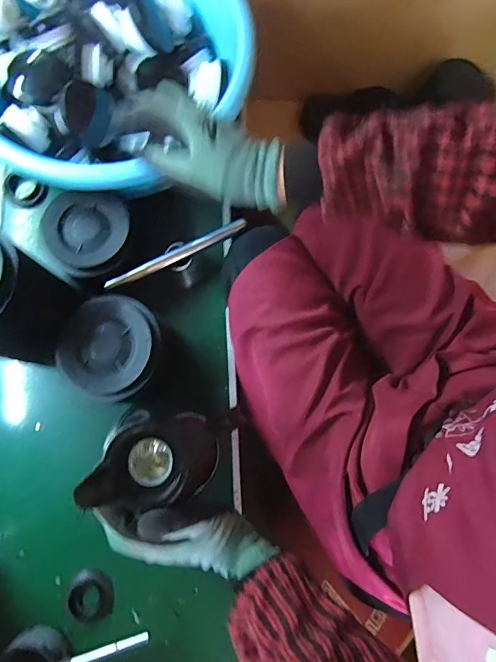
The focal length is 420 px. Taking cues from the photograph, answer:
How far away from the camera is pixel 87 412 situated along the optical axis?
57.2 centimetres

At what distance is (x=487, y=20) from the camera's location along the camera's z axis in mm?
841

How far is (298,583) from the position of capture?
1.266ft

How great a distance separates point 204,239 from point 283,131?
0.724m

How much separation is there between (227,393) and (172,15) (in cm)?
51.6

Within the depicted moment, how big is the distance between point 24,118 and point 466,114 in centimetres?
47.6

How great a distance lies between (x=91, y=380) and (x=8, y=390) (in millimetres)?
164

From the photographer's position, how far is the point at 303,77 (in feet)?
3.455

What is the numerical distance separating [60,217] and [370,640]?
0.539 meters

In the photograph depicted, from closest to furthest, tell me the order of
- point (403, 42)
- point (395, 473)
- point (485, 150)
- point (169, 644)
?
point (485, 150)
point (395, 473)
point (169, 644)
point (403, 42)

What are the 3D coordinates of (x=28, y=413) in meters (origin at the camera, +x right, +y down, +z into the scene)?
(-0.290, 0.109, 0.552)

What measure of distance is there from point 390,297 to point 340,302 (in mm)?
63

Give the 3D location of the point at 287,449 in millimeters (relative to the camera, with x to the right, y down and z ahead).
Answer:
(49, 147, 516)

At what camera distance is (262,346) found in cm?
52.3

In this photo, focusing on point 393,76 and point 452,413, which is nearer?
point 452,413

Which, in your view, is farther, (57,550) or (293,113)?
(293,113)

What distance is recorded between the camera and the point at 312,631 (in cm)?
35.3

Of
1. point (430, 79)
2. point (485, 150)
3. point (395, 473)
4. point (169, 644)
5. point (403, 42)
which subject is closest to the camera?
point (485, 150)

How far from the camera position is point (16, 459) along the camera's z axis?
1.773ft

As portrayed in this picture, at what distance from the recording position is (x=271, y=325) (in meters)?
0.517

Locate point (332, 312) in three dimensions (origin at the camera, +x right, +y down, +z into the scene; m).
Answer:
(0.108, -0.023, 0.531)

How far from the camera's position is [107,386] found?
46.8cm

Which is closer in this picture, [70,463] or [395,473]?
[395,473]
